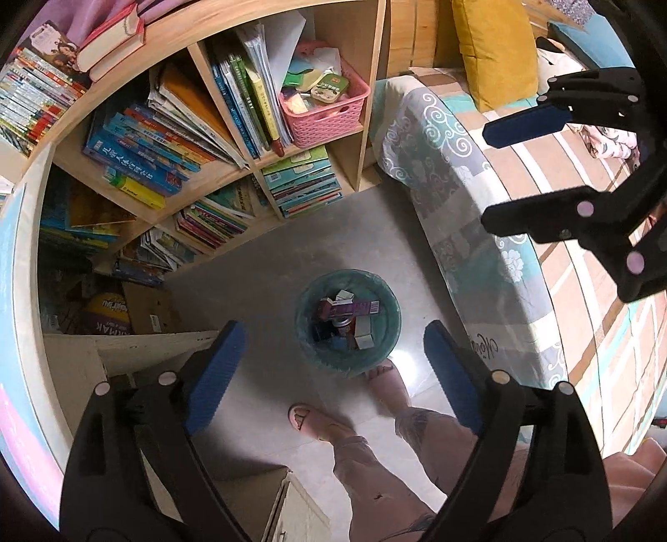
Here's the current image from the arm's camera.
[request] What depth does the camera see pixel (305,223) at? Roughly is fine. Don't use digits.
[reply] ninety-two centimetres
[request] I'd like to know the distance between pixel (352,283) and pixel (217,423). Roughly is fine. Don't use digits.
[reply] seventy-three centimetres
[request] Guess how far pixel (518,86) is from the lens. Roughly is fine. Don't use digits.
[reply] forty-six centimetres
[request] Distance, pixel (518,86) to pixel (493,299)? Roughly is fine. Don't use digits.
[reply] sixty-one centimetres
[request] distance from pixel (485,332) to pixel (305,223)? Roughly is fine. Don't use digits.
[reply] sixty-nine centimetres
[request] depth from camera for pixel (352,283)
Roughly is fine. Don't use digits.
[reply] seventy centimetres
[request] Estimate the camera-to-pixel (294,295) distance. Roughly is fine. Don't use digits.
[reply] eighty-six centimetres
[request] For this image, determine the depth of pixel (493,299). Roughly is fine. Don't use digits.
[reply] fifty-two centimetres
